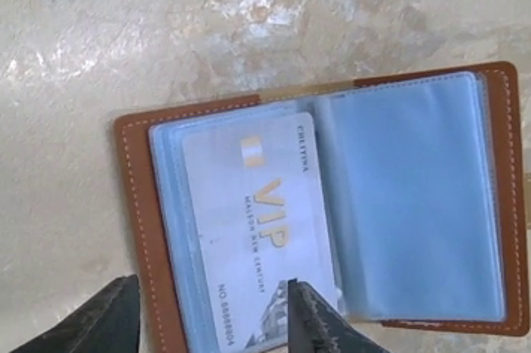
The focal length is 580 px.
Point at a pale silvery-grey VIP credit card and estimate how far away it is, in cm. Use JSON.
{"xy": [255, 189], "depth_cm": 21.9}
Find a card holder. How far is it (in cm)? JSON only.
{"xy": [470, 100], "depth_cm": 19.9}
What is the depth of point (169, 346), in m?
0.218
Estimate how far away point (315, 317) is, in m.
0.112
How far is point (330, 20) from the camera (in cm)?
23.6
